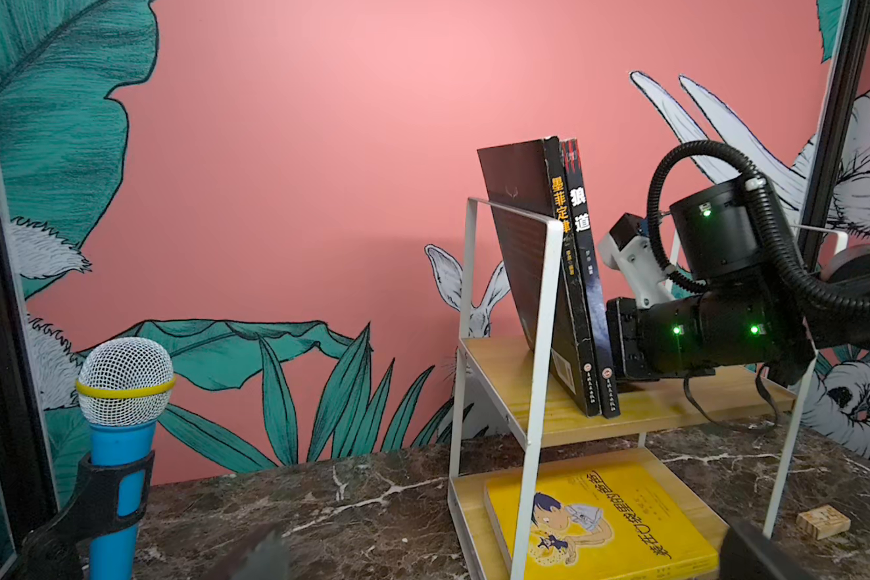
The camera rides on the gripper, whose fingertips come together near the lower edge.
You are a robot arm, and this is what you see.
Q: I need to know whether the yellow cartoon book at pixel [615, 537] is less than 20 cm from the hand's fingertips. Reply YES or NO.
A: NO
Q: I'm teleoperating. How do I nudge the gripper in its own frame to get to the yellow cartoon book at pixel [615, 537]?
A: right by 12.4 cm, down by 32.9 cm, forward by 24.0 cm
